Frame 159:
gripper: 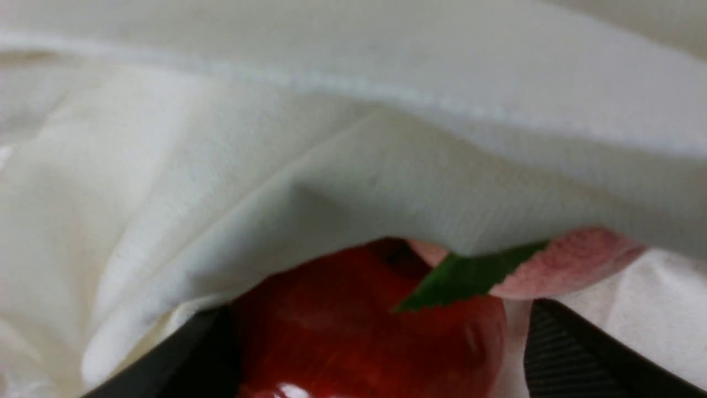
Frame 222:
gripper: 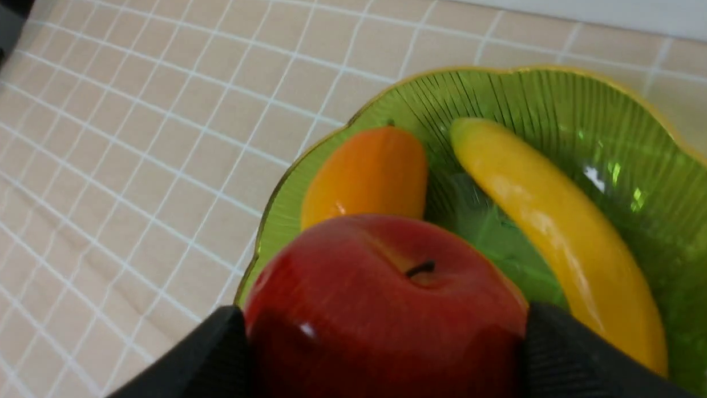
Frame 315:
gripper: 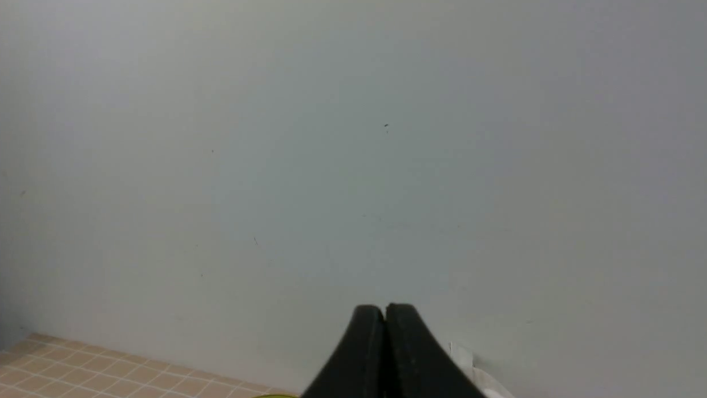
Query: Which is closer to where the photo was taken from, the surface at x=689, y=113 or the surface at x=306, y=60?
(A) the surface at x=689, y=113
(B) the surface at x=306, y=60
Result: A
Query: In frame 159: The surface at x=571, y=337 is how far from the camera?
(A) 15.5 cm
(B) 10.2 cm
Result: B
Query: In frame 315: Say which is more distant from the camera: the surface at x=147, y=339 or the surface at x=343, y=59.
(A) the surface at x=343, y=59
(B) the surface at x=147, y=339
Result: B
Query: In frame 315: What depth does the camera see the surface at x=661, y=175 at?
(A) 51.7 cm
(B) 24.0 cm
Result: A
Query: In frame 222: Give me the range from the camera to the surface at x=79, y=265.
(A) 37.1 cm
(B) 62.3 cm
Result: A
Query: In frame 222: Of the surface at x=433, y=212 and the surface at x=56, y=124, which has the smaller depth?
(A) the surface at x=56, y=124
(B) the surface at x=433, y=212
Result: B
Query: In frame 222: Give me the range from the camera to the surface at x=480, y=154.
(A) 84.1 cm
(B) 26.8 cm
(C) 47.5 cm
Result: B
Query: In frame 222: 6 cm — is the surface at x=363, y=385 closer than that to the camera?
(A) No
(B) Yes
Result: A
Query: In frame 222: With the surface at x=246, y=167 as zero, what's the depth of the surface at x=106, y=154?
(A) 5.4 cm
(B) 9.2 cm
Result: A
